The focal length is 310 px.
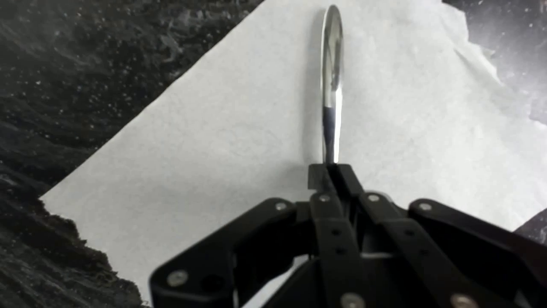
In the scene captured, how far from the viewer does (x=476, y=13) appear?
6.79 inches

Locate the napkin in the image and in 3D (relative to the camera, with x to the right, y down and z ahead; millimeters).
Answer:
[214, 128], at (-35, -15, 179)

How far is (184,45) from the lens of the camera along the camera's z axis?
173 mm

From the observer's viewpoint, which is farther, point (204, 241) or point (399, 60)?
point (399, 60)

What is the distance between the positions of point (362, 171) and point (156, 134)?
0.397 feet

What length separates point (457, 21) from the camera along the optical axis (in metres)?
0.173

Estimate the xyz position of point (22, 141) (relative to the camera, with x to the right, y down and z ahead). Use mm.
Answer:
(-144, -8, 179)

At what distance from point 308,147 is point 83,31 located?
13.9 centimetres

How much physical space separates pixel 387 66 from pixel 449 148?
6.1 cm

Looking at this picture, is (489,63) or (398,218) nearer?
(398,218)

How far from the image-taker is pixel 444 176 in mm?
185

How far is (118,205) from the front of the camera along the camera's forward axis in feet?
0.607

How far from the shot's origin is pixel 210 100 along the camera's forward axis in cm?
17.7

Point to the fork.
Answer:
[332, 86]

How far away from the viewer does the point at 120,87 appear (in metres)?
0.175

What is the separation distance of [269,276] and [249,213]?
2.5 cm

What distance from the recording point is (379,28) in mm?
172

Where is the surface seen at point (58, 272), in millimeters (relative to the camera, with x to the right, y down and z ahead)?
(-131, 71, 190)
